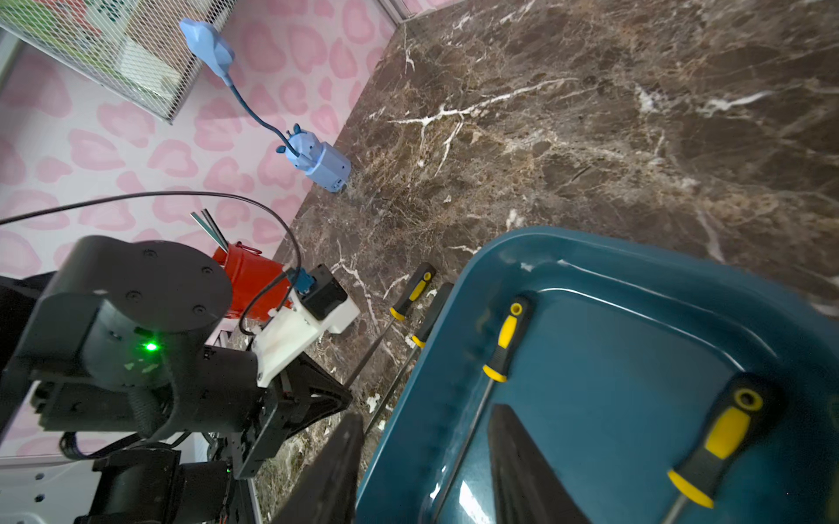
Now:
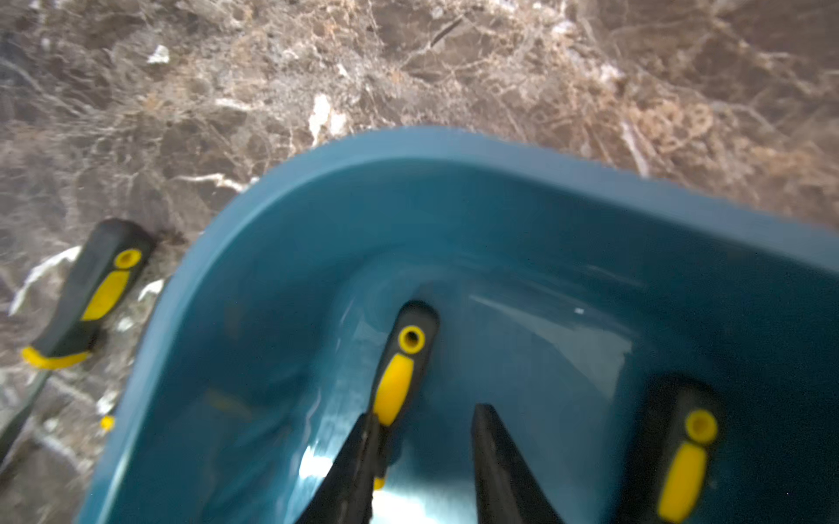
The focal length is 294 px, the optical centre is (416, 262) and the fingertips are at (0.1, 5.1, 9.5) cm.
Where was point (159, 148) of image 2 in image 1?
[442, 235]
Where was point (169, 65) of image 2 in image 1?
[450, 202]
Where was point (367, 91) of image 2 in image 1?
[535, 206]
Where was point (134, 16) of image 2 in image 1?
[441, 185]
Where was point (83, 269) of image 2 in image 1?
[410, 283]
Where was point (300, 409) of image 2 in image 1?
[488, 346]
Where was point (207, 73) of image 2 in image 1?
[465, 204]
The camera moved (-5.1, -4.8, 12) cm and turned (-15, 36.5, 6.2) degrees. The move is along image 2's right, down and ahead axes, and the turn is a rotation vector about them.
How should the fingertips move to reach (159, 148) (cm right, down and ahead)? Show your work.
In image 1: (442, 235)
Lens distortion: small
Without the rotation = (442, 235) rotated by (15, -36.5, -6.2) degrees = (220, 147)
Shift in x = 220 - 159 = 61 px
Pixels from centre = 220 - 416 = -196 px
Depth = (focal length * move right - pixels from centre * move ahead) / shift = (294 * (-5.1) - (-196) * 12) / 61 = (-1499.4 - (-2352)) / 61 = 852.6 / 61 = 14.0 cm
Right of the camera: about -12.3 cm
Down from the camera: about -5.1 cm
Offset = (right, down, depth) - fingertips = (-12.3, -5.1, 14.0) - (0.1, 5.1, 9.5) = (-12.4, -10.2, 4.5) cm
If I closed now, would that point be between the fingertips? no
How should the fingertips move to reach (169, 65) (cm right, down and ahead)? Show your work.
In image 1: (450, 202)
Lens distortion: small
Without the rotation = (450, 202) rotated by (15, -36.5, -6.2) degrees = (224, 102)
Shift in x = 224 - 169 = 55 px
Pixels from centre = 224 - 416 = -192 px
Depth = (focal length * move right - pixels from centre * move ahead) / shift = (294 * (-5.1) - (-192) * 12) / 55 = (-1499.4 - (-2304)) / 55 = 804.6 / 55 = 14.6 cm
Right of the camera: about -12.3 cm
Down from the camera: about -9.2 cm
Offset = (right, down, depth) - fingertips = (-12.3, -9.2, 14.6) - (0.1, 5.1, 9.5) = (-12.4, -14.3, 5.1) cm
If I closed now, would that point be between the fingertips? no
